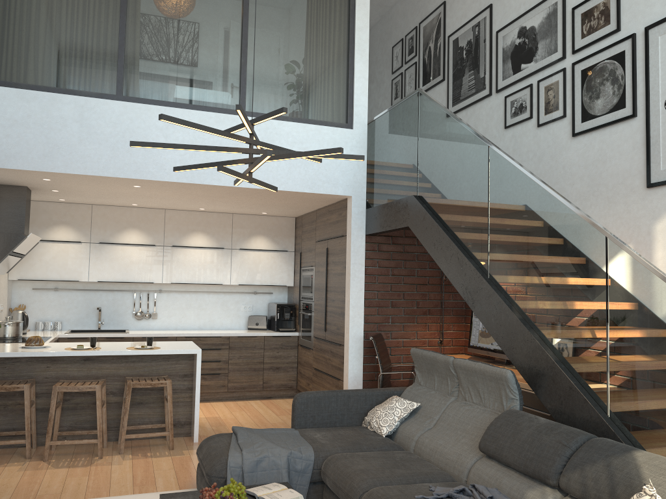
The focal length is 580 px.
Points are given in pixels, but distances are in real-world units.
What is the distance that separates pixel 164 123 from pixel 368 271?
2465mm

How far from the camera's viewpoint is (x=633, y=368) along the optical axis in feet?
9.31

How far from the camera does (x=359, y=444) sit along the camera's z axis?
152 inches

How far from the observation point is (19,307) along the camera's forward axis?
22.9ft

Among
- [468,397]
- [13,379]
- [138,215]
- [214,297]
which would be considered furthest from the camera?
[214,297]

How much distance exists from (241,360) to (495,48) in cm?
470

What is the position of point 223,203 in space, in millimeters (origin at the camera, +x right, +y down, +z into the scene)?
(-1270, -539, 6683)

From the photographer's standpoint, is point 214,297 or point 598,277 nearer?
point 598,277

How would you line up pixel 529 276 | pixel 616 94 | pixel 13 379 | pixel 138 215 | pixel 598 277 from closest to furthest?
pixel 598 277
pixel 529 276
pixel 616 94
pixel 13 379
pixel 138 215

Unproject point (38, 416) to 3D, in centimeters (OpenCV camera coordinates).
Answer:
(-260, 147, 507)

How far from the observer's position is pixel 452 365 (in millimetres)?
4046

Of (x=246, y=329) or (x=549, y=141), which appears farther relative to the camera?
(x=246, y=329)

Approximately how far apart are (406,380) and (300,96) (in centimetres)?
314

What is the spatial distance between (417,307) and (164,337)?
10.1 feet

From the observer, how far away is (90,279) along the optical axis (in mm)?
6993

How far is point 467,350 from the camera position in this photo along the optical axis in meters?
5.91

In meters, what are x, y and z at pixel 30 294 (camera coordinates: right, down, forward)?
(-3.69, 0.55, 7.05)

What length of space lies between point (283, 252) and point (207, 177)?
253cm

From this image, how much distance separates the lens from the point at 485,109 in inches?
241

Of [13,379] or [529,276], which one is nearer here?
[529,276]

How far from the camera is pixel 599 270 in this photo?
3065 millimetres

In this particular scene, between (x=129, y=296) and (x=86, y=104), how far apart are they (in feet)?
9.88

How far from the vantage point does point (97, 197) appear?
6.45 meters
